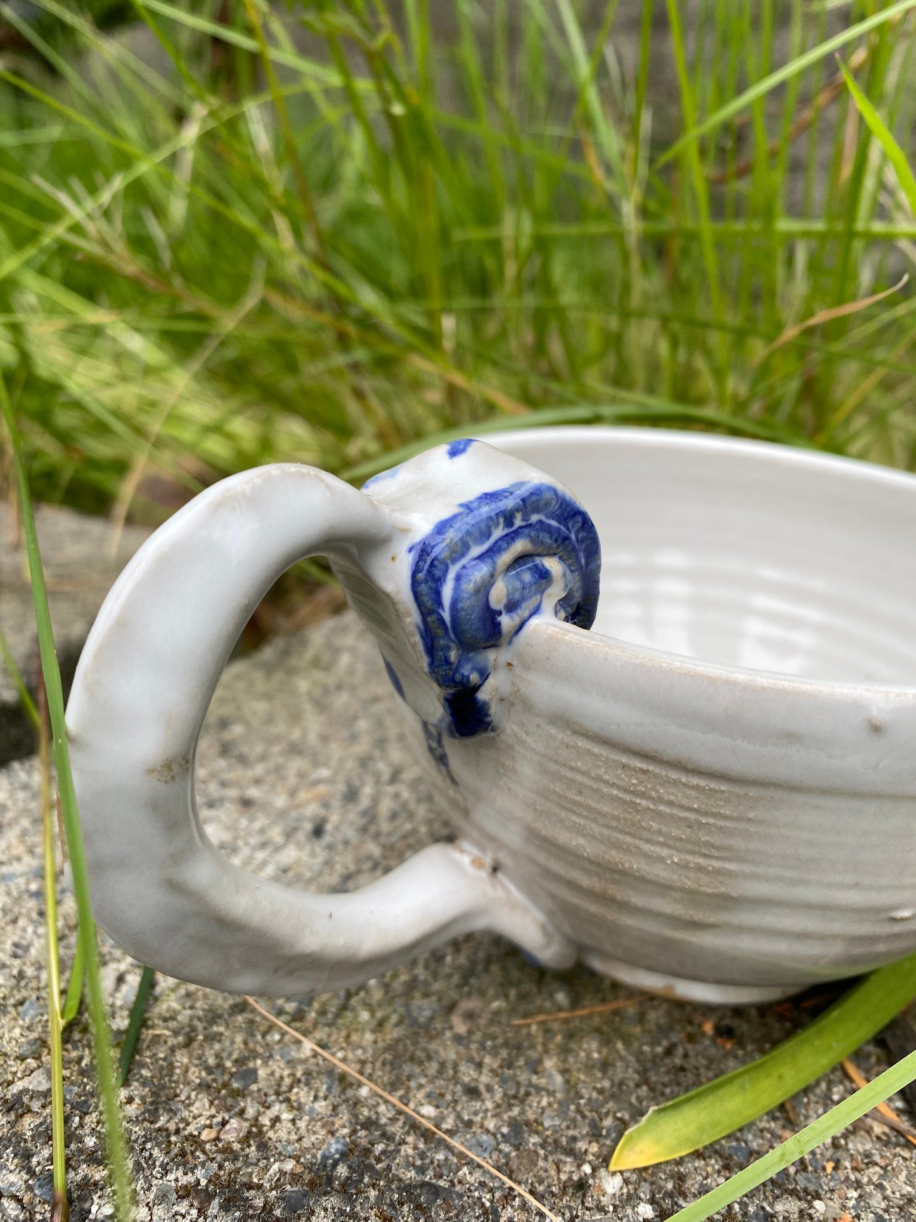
| width across the blue swirl decoration | 28mm |
| the blue swirl decoration maximum length | 39mm |
| the curved handle loop physical width | 66mm |
| Euclidean the curved handle loop @ (159, 751)–the blue swirl decoration @ (499, 588) | 55mm |
| the curved handle loop distance from lens | 189mm |
